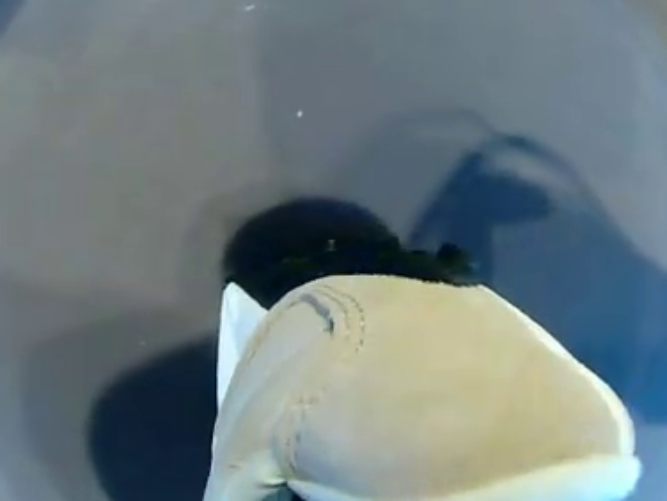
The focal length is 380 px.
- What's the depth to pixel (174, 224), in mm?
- 138 mm.
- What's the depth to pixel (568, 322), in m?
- 0.154 m.
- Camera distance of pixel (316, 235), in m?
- 0.144 m.
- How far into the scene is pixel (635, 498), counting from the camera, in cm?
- 15.7 cm.
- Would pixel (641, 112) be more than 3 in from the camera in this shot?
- Yep.
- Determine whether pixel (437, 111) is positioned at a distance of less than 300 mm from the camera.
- Yep.
